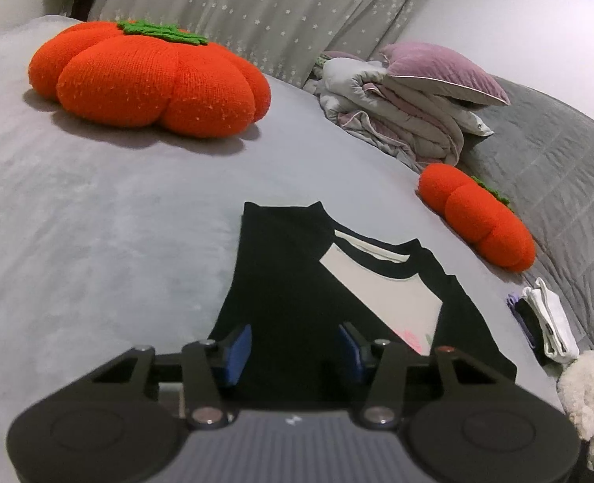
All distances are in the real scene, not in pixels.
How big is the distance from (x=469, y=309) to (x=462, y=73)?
77.5 centimetres

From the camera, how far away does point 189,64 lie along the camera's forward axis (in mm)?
278

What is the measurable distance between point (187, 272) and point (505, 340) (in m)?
0.453

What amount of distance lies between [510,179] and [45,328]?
117.8 cm

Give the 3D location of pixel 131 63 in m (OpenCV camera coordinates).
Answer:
(-0.166, -0.184, 0.225)

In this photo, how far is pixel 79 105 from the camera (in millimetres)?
216

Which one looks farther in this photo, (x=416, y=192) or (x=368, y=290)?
(x=416, y=192)

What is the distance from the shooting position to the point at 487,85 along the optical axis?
0.685 meters

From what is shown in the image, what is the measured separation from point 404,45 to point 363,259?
3.377 feet

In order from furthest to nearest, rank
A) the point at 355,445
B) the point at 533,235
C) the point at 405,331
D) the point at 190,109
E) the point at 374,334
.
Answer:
the point at 533,235, the point at 190,109, the point at 405,331, the point at 374,334, the point at 355,445

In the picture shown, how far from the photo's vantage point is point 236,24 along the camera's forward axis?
1688 mm

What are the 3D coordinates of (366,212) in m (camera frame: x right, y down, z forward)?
(0.099, -0.041, 0.412)

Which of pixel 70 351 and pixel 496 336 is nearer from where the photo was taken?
pixel 70 351

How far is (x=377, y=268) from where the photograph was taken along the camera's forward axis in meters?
0.293

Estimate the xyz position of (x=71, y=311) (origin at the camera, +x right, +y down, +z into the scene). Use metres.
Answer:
(-0.117, 0.034, 0.117)

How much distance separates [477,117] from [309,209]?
1110 mm

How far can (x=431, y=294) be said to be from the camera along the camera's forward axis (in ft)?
1.046

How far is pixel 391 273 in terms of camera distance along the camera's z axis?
0.982ft

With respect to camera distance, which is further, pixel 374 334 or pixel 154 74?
pixel 154 74

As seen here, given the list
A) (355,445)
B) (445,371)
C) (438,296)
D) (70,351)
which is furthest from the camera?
(438,296)

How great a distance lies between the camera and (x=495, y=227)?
53.6cm

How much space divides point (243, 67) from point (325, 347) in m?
0.391

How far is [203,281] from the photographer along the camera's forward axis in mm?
181
